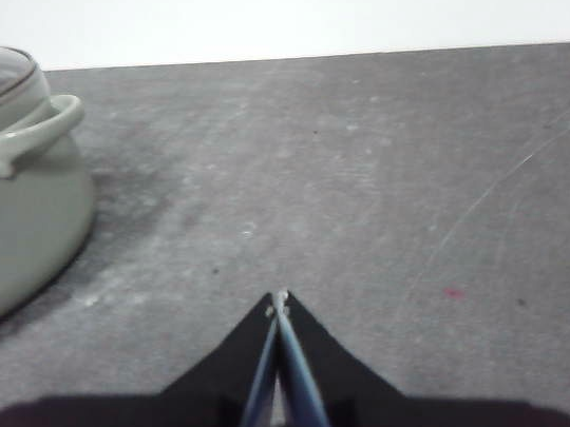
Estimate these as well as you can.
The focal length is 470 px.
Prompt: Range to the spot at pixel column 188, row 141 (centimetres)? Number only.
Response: 53.9

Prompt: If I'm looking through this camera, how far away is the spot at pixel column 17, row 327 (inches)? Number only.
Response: 12.5

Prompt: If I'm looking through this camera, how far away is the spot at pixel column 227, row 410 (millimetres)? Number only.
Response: 63

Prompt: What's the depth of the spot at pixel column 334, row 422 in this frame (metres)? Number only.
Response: 0.069

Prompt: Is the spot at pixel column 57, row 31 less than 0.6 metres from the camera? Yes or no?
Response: no

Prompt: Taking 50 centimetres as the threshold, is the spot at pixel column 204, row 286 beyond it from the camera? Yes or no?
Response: no

